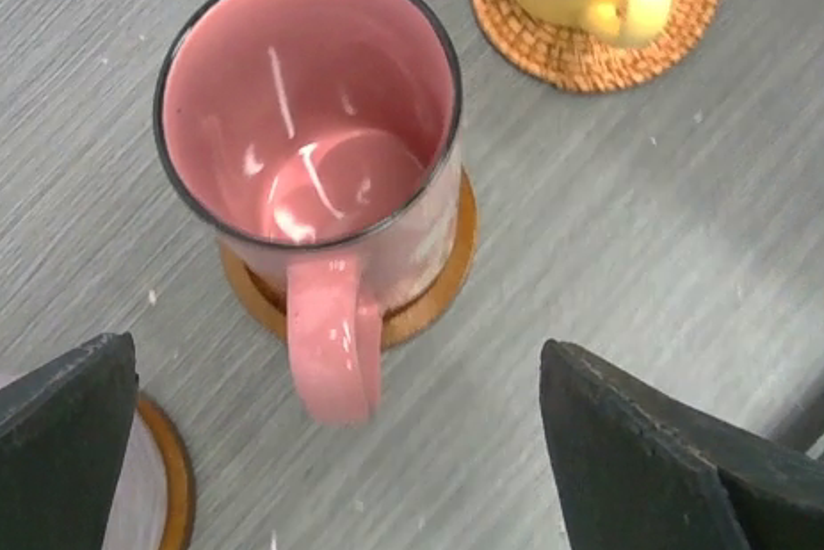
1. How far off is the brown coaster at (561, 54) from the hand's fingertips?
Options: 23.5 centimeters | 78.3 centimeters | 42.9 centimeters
23.5 centimeters
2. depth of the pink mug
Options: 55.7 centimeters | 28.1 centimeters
28.1 centimeters
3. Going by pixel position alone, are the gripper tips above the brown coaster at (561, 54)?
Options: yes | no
no
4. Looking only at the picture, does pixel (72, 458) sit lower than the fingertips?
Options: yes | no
yes
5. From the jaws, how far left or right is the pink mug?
1.2 centimeters to the left
